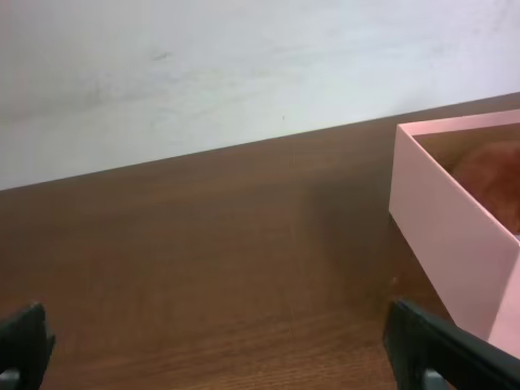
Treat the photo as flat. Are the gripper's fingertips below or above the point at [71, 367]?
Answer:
The gripper's fingertips appear above the point at [71, 367] in the photo.
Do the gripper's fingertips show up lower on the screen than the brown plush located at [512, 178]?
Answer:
Yes.
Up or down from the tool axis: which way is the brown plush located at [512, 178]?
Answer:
The gripper should go down.
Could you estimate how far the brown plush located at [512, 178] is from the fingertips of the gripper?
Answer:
About 315 millimetres straight-line.
